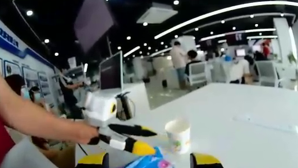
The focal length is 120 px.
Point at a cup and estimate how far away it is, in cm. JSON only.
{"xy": [179, 134], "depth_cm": 28.2}
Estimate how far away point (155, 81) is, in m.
5.070
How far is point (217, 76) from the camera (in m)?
2.478
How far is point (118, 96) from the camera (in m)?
0.667
